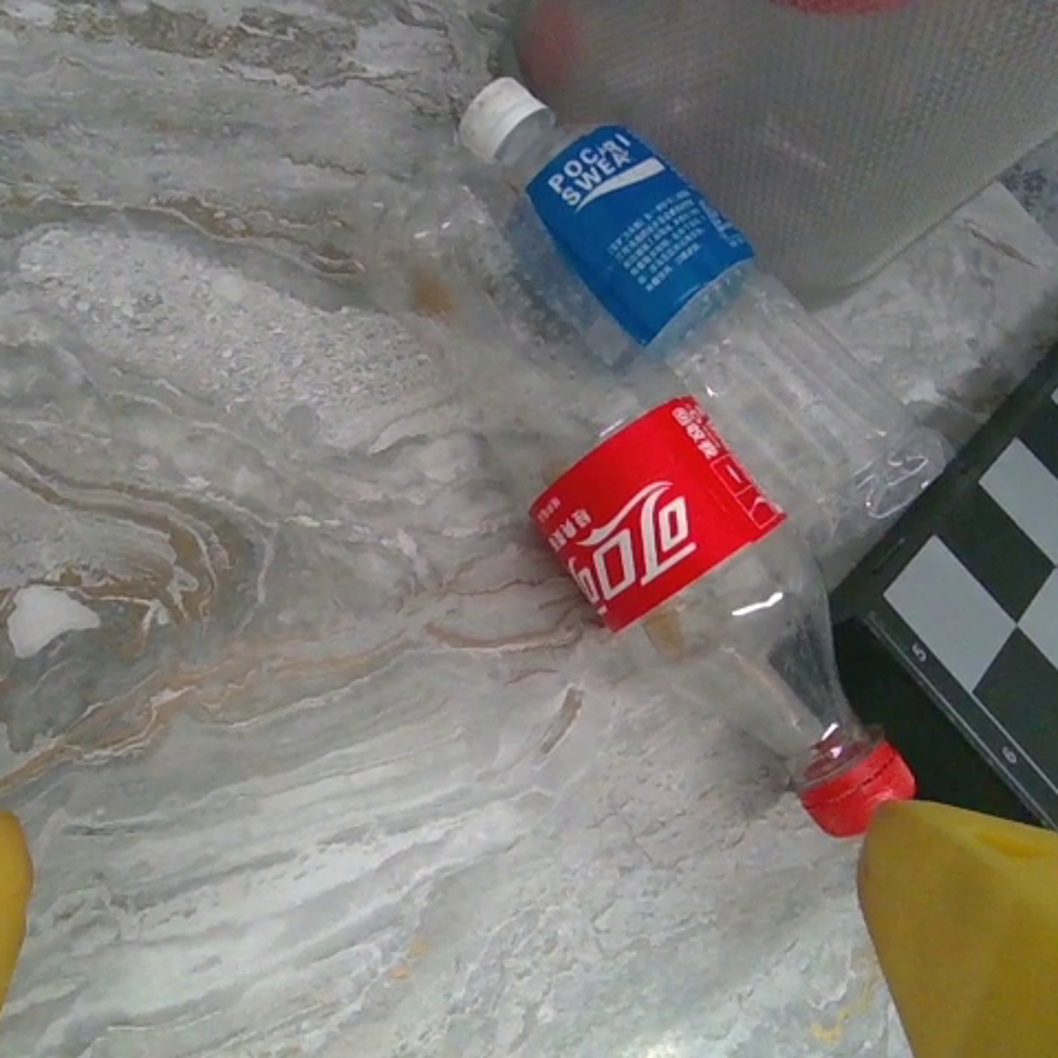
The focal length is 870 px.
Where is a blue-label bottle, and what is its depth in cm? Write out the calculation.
Position in the image: (635, 230)
Edge pixels: (573, 272), (683, 180)
Size in the image = sqrt((683 - 573)**2 + (272 - 180)**2) = 143 px
Real size ~ 4.8 cm
Distance from the camera = focal length * real size / size in the image = 870 * 4.8 / 143 = 29.2 cm
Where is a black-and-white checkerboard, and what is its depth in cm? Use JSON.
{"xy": [1034, 596], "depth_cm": 29.6}
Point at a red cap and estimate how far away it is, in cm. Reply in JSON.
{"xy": [860, 787], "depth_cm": 23.4}
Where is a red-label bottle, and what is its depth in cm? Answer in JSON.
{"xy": [660, 512], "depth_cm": 23.6}
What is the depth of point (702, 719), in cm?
27.8
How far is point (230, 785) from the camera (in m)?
0.221
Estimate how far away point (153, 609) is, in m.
0.234
